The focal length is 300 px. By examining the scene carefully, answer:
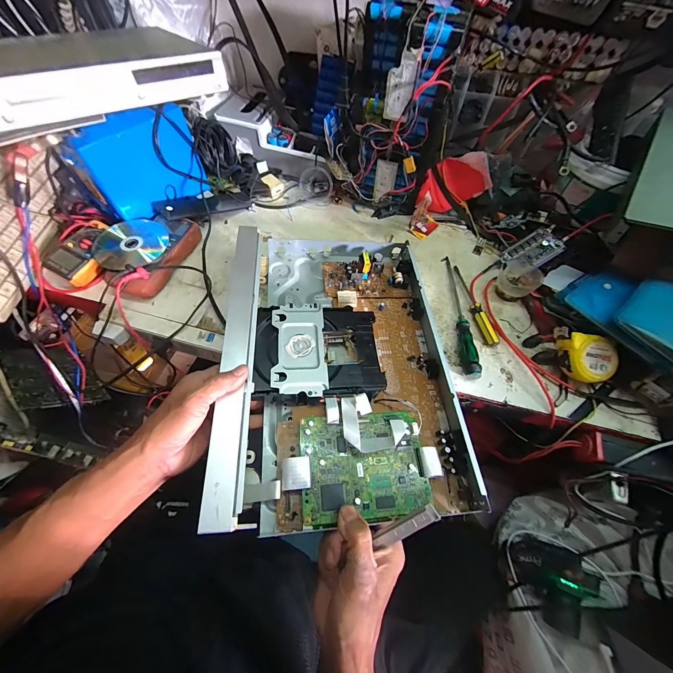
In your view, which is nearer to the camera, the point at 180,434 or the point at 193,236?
the point at 180,434

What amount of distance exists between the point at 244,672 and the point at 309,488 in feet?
0.661

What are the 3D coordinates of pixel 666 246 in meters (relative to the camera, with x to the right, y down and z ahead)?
(0.480, -0.131, 0.434)

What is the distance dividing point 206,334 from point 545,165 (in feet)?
2.389

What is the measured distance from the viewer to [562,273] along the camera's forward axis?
1.630 ft

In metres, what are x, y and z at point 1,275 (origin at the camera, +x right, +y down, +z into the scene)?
(-0.512, -0.093, 0.456)

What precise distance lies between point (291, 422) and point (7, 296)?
0.494 metres

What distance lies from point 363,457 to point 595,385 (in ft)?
1.198

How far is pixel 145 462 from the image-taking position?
0.297 metres

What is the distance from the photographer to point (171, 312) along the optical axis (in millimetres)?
484

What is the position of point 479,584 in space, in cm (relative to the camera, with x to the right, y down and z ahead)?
(28.7, 49.5, 59.6)

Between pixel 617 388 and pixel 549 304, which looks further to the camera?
pixel 549 304

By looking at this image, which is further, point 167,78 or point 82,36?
point 82,36

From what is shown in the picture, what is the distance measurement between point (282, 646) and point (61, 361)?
75.4cm

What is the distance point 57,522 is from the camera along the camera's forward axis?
0.281 m

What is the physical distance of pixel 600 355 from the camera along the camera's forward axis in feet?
1.346

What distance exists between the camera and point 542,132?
0.564 metres

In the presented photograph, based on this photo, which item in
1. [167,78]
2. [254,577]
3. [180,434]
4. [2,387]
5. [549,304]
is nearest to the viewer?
[180,434]

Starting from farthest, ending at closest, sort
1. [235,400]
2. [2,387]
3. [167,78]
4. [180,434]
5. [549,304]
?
[2,387] > [549,304] > [167,78] > [235,400] > [180,434]

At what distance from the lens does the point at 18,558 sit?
0.269 m

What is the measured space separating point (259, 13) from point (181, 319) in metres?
0.632

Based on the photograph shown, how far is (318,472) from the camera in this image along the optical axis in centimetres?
33.2

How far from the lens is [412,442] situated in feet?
1.185
